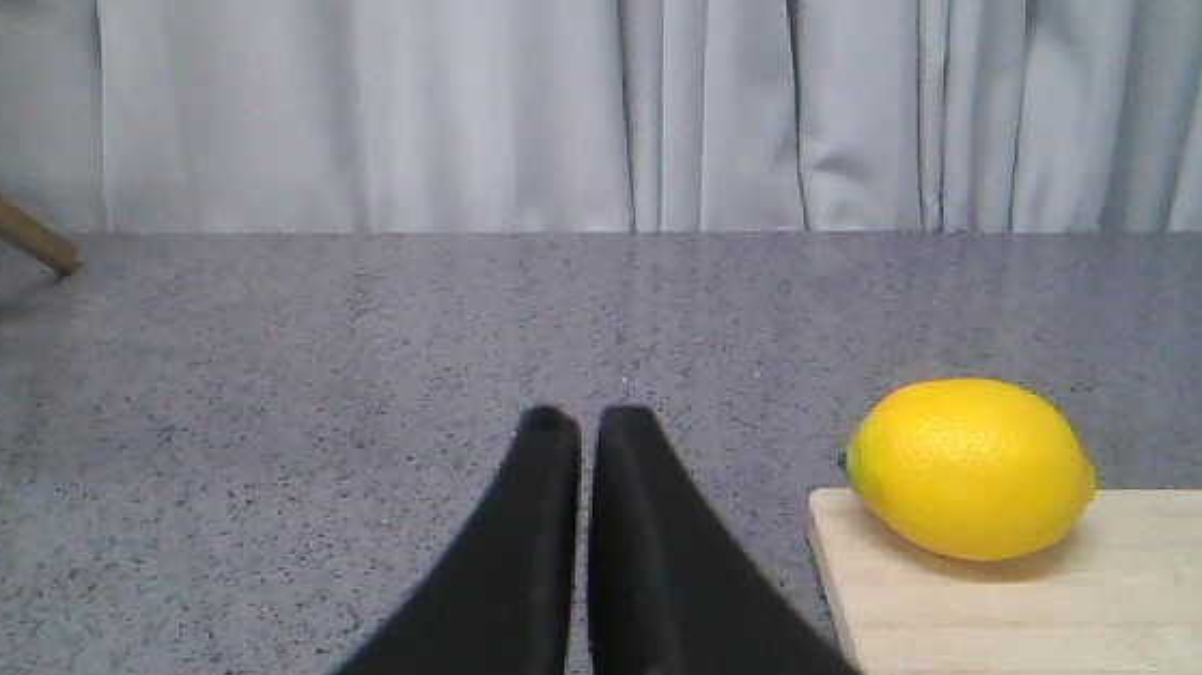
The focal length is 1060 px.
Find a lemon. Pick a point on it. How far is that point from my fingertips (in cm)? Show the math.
Where the fingertips would meet: pixel (585, 483), depth ≈ 11.6 cm
Lemon: pixel (972, 466), depth ≈ 38.4 cm
Forward = object depth - fingertip depth = 38.4 - 11.6 = 26.8 cm
Right of the fingertips ≈ 13.8 cm
Down from the fingertips ≈ 6.9 cm
Straight-line distance = sqrt(forward^2 + right^2 + down^2) = sqrt(26.8^2 + 13.8^2 + 6.9^2) = 30.9 cm
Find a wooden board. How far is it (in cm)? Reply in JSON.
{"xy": [1131, 632], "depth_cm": 37.6}
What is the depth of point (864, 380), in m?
0.57
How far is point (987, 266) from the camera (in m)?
0.71
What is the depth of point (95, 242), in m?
0.75
